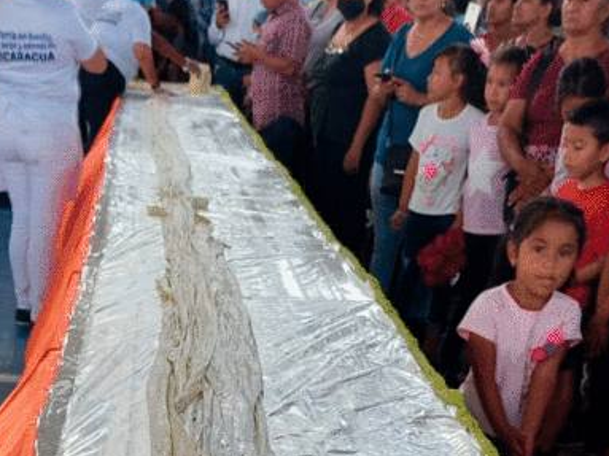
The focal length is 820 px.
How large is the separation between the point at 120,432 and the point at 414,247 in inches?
83.8

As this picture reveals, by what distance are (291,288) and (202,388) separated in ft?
1.89

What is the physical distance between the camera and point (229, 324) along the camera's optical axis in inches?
61.1

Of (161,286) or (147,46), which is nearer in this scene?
(161,286)

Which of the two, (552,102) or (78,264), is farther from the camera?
(552,102)

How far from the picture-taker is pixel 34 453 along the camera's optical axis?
1102 mm

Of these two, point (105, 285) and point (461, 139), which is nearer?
point (105, 285)

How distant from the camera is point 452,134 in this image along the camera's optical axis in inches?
118

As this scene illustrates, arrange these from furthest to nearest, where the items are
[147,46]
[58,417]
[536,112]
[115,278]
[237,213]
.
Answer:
1. [147,46]
2. [536,112]
3. [237,213]
4. [115,278]
5. [58,417]

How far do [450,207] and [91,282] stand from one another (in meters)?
1.61

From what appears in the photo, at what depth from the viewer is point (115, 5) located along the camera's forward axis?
15.0 ft

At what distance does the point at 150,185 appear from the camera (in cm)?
261

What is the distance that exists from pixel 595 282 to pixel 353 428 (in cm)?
149

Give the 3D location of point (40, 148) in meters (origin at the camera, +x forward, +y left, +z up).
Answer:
(3.11, 1.03, 0.31)

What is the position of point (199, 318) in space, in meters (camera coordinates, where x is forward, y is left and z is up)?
(1.54, 0.20, -0.17)

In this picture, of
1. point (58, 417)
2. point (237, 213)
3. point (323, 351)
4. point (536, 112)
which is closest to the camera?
point (58, 417)

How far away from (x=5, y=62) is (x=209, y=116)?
1205 mm

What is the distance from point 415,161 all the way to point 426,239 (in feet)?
0.96

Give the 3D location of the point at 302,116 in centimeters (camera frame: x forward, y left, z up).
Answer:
(450, 2, 60)

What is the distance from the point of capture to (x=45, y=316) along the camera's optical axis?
83.2 inches

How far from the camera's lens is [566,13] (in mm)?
2768

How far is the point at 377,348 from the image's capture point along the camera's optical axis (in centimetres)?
156

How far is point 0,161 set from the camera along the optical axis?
124 inches
